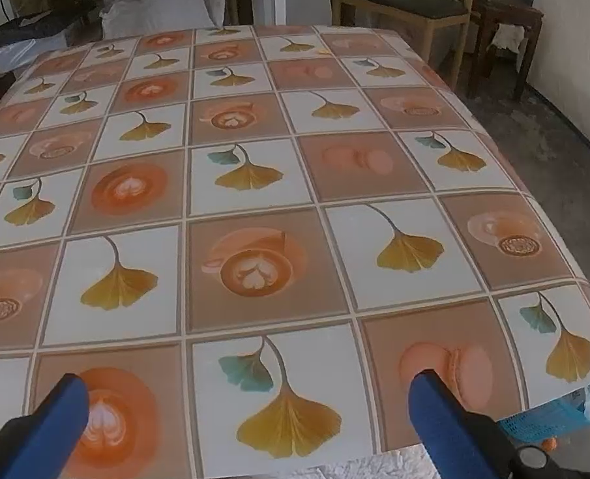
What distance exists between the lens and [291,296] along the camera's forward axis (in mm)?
237

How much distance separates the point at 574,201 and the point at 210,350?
1314 millimetres

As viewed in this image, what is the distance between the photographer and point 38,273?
24.4cm

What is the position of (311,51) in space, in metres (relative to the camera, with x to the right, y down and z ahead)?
(0.028, -0.265, 0.520)

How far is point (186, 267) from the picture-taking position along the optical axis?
25.1 centimetres

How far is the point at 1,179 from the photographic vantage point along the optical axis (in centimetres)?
32.2

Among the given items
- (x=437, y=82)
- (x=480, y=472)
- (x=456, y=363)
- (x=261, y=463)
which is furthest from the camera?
(x=437, y=82)

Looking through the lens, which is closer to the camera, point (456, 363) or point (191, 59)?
point (456, 363)

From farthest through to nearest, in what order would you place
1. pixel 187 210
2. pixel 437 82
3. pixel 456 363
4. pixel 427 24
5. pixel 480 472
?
pixel 427 24, pixel 437 82, pixel 187 210, pixel 456 363, pixel 480 472

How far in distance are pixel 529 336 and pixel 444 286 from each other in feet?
0.22

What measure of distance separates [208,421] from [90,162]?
270mm

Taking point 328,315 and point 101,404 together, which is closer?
point 101,404

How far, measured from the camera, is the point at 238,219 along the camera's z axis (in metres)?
0.28

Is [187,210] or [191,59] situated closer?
[187,210]

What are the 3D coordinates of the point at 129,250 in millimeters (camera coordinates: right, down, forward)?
(-114, 7, 261)

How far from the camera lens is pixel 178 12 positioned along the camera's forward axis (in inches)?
53.07

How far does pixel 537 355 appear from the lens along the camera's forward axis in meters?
0.21

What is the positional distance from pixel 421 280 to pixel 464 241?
0.06 metres

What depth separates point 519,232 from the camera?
283 millimetres

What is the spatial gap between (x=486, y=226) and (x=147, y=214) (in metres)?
0.26

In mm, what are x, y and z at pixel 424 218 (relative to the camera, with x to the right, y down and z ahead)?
(97, -16, 289)

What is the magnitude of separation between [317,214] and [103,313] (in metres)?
0.16

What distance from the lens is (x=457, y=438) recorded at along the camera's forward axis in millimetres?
79
